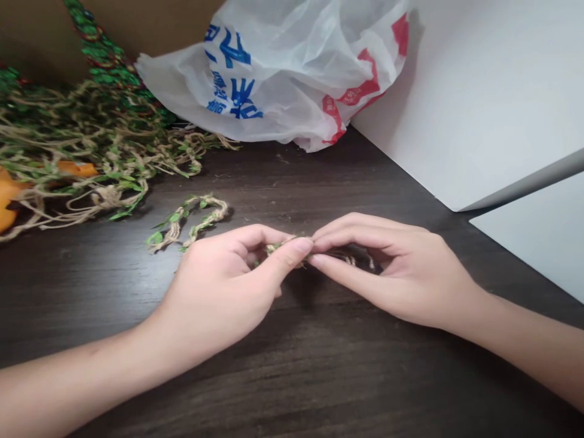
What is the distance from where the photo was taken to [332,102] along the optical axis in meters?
0.286

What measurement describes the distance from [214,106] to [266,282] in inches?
10.90

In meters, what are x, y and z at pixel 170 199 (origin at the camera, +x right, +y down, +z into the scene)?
(-0.154, -0.032, 0.238)

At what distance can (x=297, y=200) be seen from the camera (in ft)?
0.845

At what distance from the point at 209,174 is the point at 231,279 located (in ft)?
0.734

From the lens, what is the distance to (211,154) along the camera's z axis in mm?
305

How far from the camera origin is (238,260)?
5.07 inches

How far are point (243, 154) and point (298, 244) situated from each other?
0.246 meters

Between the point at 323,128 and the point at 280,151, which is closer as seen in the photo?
the point at 323,128

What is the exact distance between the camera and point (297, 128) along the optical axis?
0.925ft

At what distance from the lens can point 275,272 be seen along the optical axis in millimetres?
129

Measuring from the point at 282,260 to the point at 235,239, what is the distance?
0.038 m

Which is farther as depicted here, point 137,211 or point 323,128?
point 323,128

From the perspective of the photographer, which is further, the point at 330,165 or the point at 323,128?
the point at 330,165

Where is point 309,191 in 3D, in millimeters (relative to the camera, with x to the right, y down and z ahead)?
(24, -49, 270)

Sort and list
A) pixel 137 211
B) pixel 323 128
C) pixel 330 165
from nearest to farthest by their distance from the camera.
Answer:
pixel 137 211, pixel 323 128, pixel 330 165

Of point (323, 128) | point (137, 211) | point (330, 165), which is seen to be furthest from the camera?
point (330, 165)

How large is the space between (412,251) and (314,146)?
26.7 cm

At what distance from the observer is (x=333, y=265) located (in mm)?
150

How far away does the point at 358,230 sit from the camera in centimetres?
14.7

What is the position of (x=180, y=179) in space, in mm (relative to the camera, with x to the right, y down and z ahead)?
(-156, -72, 263)

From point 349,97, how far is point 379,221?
0.227 meters

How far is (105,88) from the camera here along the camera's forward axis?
259 mm
